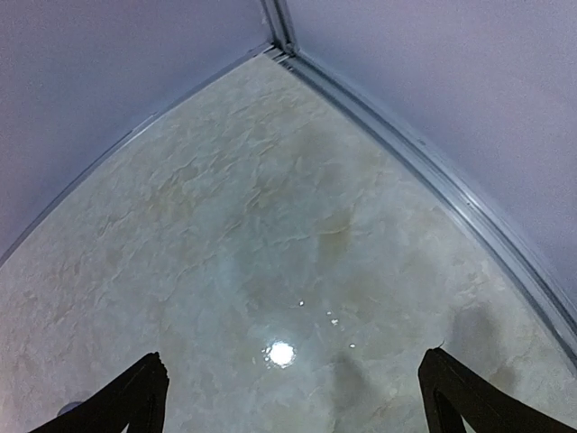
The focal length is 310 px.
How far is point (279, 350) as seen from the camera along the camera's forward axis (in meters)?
0.247

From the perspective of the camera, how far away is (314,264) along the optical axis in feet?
0.897

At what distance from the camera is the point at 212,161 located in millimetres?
354

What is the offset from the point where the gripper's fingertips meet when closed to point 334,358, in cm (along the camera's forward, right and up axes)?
(14.1, 3.5, -6.5)

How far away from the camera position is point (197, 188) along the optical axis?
341mm

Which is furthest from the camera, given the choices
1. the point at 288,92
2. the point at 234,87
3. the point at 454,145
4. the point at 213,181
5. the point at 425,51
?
the point at 234,87

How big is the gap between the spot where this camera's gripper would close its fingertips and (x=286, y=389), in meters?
0.166

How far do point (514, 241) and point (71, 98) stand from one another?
56.9 centimetres

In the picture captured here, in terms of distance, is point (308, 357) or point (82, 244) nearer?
point (308, 357)

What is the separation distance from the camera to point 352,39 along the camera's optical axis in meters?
0.333

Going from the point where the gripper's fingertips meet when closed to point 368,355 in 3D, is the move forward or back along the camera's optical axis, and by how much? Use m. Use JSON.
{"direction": "forward", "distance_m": 0.136}

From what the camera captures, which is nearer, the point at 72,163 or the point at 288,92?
the point at 288,92

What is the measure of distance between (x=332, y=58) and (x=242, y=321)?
369 mm

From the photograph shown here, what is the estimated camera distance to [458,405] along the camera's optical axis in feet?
0.217

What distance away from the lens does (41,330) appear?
0.309 meters

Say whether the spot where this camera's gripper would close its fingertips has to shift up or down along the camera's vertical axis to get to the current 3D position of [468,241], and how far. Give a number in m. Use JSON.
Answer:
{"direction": "up", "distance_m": 0.029}

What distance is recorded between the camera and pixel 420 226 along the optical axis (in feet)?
0.868

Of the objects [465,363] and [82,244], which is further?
[82,244]

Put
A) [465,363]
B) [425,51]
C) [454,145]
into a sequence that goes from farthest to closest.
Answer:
1. [454,145]
2. [425,51]
3. [465,363]

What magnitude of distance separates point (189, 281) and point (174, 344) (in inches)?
2.56

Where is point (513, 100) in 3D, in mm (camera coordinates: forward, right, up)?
(184, 174, 89)

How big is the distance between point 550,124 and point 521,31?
0.070 meters

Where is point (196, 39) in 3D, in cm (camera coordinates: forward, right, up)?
(39.6, -14.1, 26.5)

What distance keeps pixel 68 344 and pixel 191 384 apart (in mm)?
190

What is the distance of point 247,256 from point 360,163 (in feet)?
0.480

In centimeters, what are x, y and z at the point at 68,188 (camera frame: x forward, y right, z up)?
(41.1, -36.0, 4.3)

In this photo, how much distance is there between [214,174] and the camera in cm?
34.4
